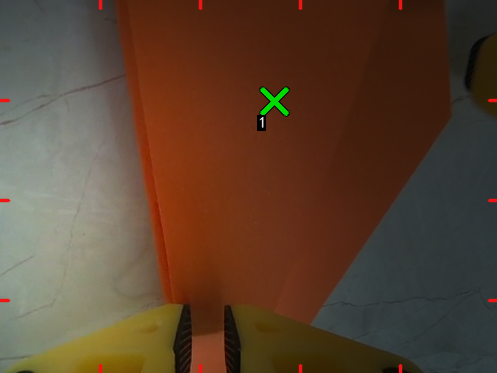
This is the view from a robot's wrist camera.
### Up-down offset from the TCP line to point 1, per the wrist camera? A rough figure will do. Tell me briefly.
Roughly 4 centimetres up.

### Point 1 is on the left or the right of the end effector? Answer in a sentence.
Pretty sure it's right.

